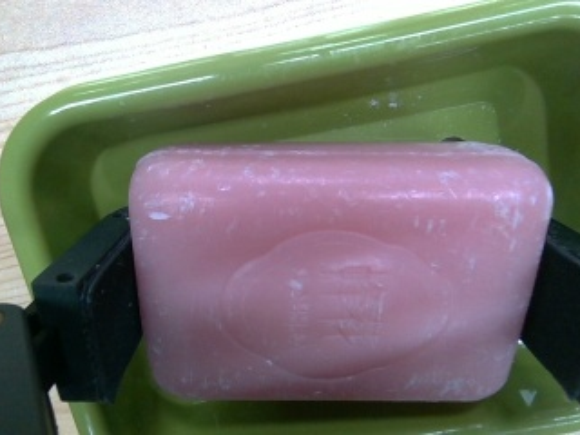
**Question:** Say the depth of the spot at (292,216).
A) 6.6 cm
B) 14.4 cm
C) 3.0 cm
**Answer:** A

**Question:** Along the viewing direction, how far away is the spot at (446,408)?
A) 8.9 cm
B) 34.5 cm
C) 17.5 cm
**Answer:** A

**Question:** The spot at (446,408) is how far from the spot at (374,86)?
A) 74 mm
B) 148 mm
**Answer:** A

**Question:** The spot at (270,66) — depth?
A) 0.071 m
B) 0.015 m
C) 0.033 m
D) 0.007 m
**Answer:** A

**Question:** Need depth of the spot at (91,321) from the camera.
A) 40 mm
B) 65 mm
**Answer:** B

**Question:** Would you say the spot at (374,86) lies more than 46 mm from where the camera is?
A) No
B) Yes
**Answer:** B

